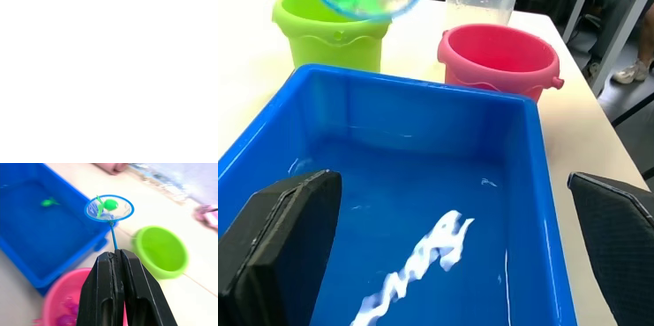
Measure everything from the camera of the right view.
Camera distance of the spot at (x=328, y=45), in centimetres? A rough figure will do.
Its depth is about 30 centimetres.
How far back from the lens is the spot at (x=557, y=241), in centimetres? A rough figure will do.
About 17 centimetres from the camera.
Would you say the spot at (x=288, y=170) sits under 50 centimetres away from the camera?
yep
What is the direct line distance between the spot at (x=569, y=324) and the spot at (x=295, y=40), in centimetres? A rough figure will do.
I get 30 centimetres.
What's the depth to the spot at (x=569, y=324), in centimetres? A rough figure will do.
Depth: 14 centimetres.
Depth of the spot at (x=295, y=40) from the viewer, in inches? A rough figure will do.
Close to 12 inches.
